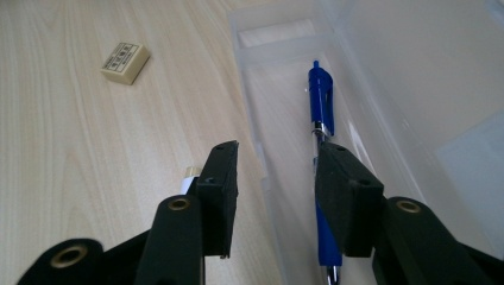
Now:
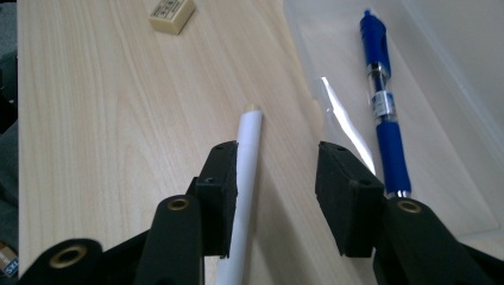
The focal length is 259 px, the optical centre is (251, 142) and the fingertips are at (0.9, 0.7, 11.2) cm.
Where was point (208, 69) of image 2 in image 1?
[158, 123]
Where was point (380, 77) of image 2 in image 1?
[323, 138]
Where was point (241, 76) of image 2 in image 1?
[189, 131]
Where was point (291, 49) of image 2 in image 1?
[240, 99]
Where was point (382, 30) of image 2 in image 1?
[329, 83]
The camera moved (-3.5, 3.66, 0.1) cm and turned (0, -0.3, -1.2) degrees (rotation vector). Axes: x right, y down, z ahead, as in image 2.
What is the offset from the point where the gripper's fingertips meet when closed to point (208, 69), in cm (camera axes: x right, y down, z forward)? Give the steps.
Same point in image 1: (158, 123)
Lens distortion: small
With the camera's turn undone = (158, 123) rotated by (0, 0.3, 1.2) degrees = (160, 121)
Parallax in y = 121 - 69 = 52 px
Pixels from centre = 121 - 142 = -21 px
Depth = (focal length * move down - pixels from centre * move ahead) / parallax = (259 * 3.66 - (-21) * 0.1) / 52 = (947.94 - (-2.1)) / 52 = 950.04 / 52 = 18.3 cm
Right of the camera = (x - centre x) * depth / focal length = (208 - 251) * 18.3 / 259 = -3.0 cm
Down from the camera = (y - centre y) * depth / focal length = (69 - 142) * 18.3 / 259 = -5.2 cm
From the fingertips = (right, down, depth) - fingertips = (-3.0, -5.2, 18.3) - (0.9, 0.7, 11.2) = (-3.9, -5.9, 7.1) cm
Would the fingertips close on that exact spot? no
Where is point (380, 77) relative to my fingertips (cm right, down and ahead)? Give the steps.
Same point in image 1: (323, 138)
Lens distortion: small
With the camera's turn undone = (323, 138) rotated by (0, 0.3, 1.2) degrees = (325, 140)
Parallax in y = 140 - 77 = 63 px
Pixels from centre = 140 - 142 = -2 px
Depth = (focal length * move down - pixels from centre * move ahead) / parallax = (259 * 3.66 - (-2) * 0.1) / 63 = (947.94 - (-0.2)) / 63 = 948.14 / 63 = 15.0 cm
Right of the camera = (x - centre x) * depth / focal length = (380 - 251) * 15.0 / 259 = 7.5 cm
Down from the camera = (y - centre y) * depth / focal length = (77 - 142) * 15.0 / 259 = -3.8 cm
From the fingertips = (right, down, depth) - fingertips = (7.5, -3.8, 15.0) - (0.9, 0.7, 11.2) = (6.6, -4.5, 3.8) cm
Would the fingertips close on that exact spot? no
